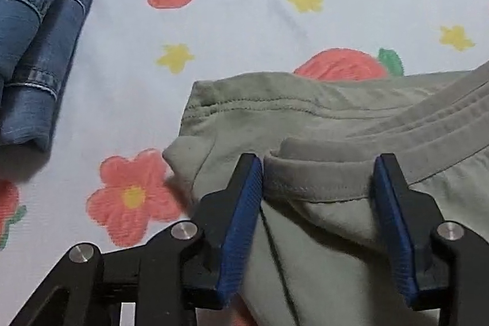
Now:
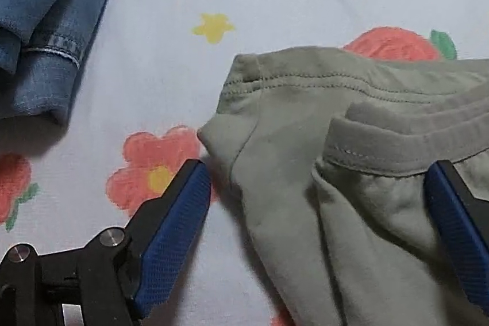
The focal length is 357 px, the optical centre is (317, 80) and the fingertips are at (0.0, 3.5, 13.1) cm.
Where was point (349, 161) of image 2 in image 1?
[298, 178]
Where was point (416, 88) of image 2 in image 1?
[362, 104]
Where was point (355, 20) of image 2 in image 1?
[306, 44]
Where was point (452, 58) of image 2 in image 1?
[399, 74]
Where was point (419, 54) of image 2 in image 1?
[366, 73]
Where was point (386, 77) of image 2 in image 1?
[333, 96]
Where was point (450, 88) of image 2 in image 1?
[396, 103]
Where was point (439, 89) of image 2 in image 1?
[385, 105]
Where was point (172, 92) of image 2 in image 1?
[141, 118]
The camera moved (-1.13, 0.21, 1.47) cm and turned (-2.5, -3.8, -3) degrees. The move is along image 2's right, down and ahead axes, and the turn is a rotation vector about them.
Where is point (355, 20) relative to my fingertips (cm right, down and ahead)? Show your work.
In image 1: (306, 44)
Lens distortion: small
Corrected for the turn = (306, 44) rotated by (2.5, 3.8, 3) degrees = (332, 28)
Parallax in x = 332 - 355 = -23 px
Pixels from centre = 332 - 317 = 15 px
Depth = (focal length * move right - pixels from centre * move ahead) / parallax = (357 * (-1.13) - 15 * 1.47) / (-23) = (-403.41 - 22.05) / (-23) = -425.46 / (-23) = 18.5 cm
Right of the camera = (x - centre x) * depth / focal length = (355 - 317) * 18.5 / 357 = 2.0 cm
Down from the camera = (y - centre y) * depth / focal length = (20 - 80) * 18.5 / 357 = -3.1 cm
Offset = (right, down, depth) - fingertips = (2.0, -3.1, 18.5) - (0.0, 3.5, 13.1) = (2.0, -6.6, 5.4) cm
Between the fingers? no
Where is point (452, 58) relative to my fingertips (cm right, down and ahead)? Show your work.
In image 1: (399, 74)
Lens distortion: too large to triangulate
Depth: about 17.3 cm
Right of the camera: about 6.9 cm
Down from the camera: about -1.1 cm
Offset = (right, down, depth) - fingertips = (6.9, -1.1, 17.3) - (0.0, 3.5, 13.1) = (6.9, -4.6, 4.2) cm
Between the fingers? no
